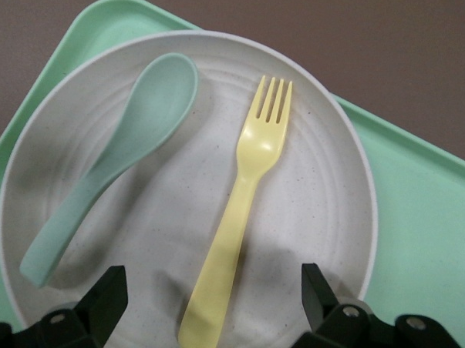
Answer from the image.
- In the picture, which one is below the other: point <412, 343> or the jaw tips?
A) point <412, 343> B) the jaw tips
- A)
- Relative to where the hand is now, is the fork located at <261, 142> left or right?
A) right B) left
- A)
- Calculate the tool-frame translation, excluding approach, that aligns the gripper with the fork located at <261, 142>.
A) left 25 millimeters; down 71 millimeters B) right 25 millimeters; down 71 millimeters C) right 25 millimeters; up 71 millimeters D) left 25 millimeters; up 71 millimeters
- C)
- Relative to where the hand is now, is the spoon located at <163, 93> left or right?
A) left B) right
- A)
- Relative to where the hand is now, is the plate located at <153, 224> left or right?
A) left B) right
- A)
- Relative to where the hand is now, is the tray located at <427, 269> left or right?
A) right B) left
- A)
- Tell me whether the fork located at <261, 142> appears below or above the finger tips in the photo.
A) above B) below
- A)
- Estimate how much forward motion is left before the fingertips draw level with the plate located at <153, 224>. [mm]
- 12 millimeters
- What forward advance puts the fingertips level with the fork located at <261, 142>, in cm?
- 1.0 centimeters
